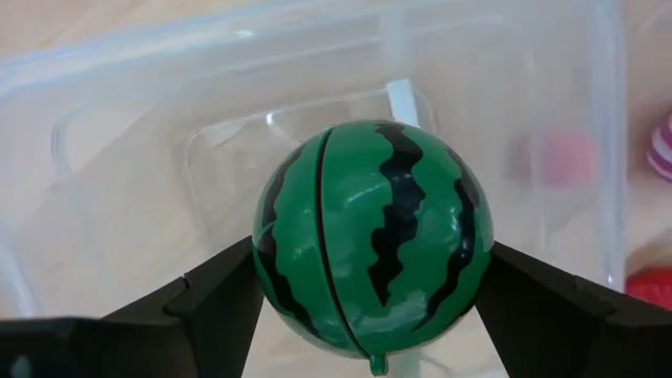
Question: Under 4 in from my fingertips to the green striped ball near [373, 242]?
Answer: Yes.

